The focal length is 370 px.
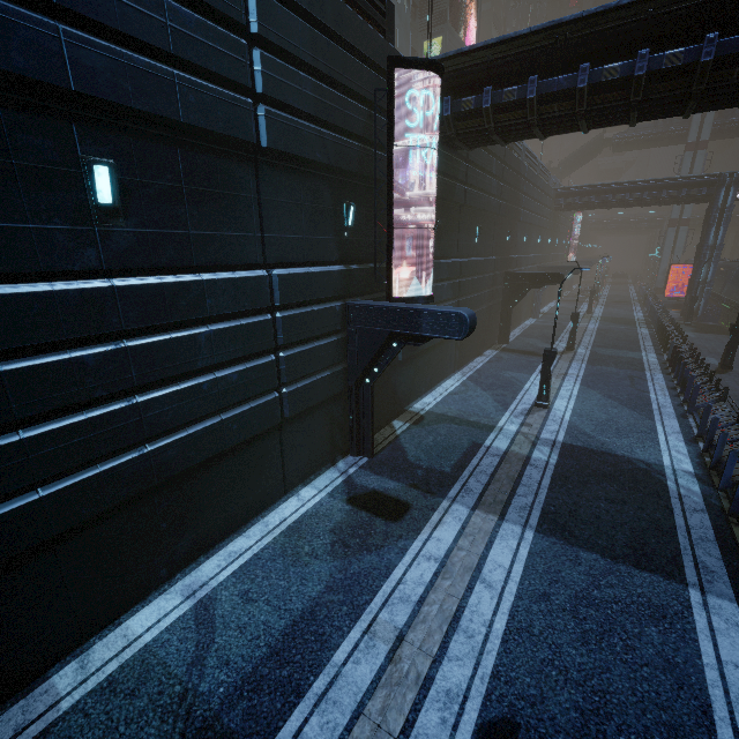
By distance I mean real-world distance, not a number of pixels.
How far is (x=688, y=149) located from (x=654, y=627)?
6304 centimetres

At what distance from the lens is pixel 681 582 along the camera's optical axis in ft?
24.0

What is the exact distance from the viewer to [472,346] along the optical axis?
22234 millimetres

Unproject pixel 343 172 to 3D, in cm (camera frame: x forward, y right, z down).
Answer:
(970, -68, -517)

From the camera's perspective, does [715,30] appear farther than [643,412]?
No

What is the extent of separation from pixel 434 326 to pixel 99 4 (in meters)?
7.76

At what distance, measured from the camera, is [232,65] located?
662 cm

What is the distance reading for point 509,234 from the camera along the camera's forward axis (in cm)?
2483

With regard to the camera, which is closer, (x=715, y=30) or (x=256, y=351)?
(x=256, y=351)

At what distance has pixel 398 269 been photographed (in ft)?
42.1

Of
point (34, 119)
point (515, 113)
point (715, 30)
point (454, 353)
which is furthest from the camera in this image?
point (454, 353)

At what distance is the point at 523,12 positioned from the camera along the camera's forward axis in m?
68.0

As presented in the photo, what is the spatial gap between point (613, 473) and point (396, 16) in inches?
1531

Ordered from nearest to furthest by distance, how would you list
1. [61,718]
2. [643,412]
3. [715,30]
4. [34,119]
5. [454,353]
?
1. [34,119]
2. [61,718]
3. [715,30]
4. [643,412]
5. [454,353]

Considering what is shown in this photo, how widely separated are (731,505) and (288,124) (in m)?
13.6

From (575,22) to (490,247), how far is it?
12.4 m

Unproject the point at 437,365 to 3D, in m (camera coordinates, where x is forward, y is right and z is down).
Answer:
(17.81, 3.26, -0.19)

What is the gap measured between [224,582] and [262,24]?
35.6ft

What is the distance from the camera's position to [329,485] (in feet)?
34.3

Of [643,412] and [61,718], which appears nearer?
[61,718]

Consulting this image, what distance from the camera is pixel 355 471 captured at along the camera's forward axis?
11.1m

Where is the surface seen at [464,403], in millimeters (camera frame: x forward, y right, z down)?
(16000, 4125, 1475)

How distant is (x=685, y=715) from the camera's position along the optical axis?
5.24 meters
